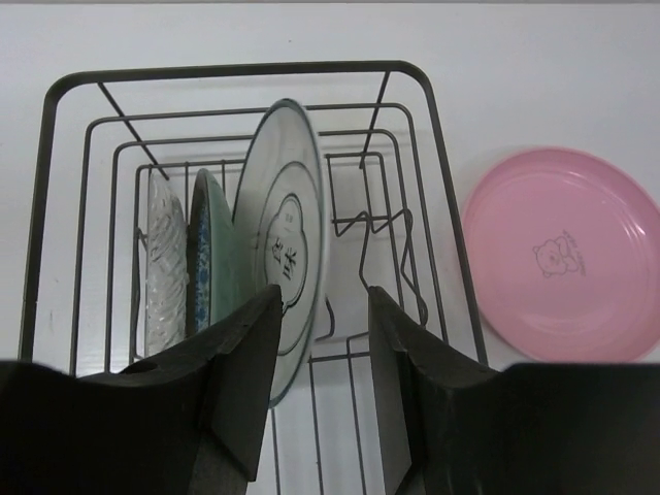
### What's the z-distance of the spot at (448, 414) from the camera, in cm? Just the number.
4.7

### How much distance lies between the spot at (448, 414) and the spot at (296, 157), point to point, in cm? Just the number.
16.9

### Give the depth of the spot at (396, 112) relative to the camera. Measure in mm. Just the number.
399

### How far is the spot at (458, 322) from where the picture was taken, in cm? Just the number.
34.7

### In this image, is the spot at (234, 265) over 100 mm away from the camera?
yes

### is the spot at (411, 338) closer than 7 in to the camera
yes

